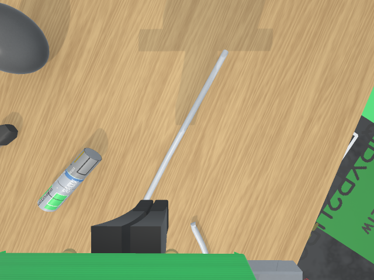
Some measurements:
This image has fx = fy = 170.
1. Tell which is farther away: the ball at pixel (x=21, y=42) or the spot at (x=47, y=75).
The spot at (x=47, y=75).
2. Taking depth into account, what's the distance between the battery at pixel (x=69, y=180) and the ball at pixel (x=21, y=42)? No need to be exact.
About 12cm.
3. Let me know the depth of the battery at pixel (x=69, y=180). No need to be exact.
About 15cm.
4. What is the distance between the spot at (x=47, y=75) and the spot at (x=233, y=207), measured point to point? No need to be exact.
About 23cm.
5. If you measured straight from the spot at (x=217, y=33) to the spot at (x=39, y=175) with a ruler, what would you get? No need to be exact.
About 23cm.
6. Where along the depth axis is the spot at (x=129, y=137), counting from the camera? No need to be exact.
About 16cm.
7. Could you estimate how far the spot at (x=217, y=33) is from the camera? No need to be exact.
About 16cm.
